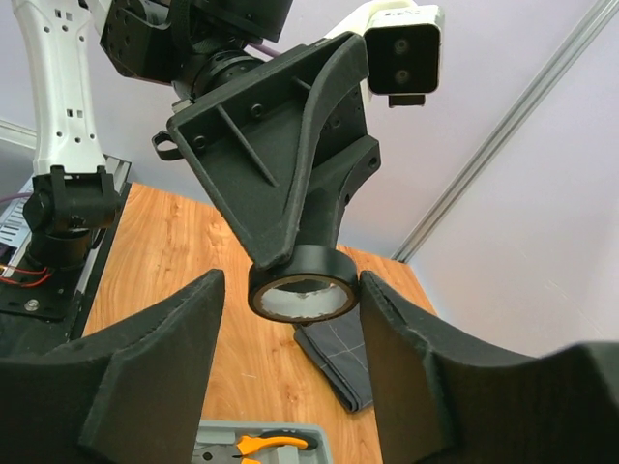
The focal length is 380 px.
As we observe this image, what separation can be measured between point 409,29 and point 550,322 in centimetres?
67.0

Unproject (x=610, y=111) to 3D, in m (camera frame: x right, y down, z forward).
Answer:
(0.556, -0.215, 0.681)

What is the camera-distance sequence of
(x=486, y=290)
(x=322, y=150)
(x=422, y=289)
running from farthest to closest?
(x=422, y=289), (x=486, y=290), (x=322, y=150)

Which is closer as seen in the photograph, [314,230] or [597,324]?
[314,230]

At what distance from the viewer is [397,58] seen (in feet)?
0.699

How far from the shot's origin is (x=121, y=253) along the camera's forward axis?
0.570 m

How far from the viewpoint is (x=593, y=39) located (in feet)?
2.455

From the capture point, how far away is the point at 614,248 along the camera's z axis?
0.618m

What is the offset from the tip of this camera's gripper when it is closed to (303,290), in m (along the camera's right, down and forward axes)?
(0.005, 0.007, 0.015)

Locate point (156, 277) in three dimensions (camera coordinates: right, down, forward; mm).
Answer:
(-227, 73, 565)

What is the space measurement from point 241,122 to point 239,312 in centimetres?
46.5

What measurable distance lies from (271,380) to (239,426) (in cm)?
10.4

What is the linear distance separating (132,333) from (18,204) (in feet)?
1.976

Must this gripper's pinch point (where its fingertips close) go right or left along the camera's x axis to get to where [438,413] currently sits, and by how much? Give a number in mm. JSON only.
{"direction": "right", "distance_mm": 28}

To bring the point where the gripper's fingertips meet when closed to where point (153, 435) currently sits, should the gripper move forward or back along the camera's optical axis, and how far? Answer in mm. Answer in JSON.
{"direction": "back", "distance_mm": 69}

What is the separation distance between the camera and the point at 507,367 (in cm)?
4.3

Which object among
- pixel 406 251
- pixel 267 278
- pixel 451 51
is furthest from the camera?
pixel 406 251

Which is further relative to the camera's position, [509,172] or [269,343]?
[509,172]

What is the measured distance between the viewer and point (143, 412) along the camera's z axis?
7.5cm

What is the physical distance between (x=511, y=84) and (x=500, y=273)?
41.0cm

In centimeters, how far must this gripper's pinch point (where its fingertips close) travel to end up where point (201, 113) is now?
8.0

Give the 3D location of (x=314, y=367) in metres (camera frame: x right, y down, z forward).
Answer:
(0.013, 0.213, 0.578)

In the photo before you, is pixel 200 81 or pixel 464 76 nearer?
pixel 200 81

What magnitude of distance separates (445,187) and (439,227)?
106 millimetres

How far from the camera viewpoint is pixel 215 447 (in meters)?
0.396

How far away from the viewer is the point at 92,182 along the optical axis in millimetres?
433

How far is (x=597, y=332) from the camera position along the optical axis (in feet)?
1.997
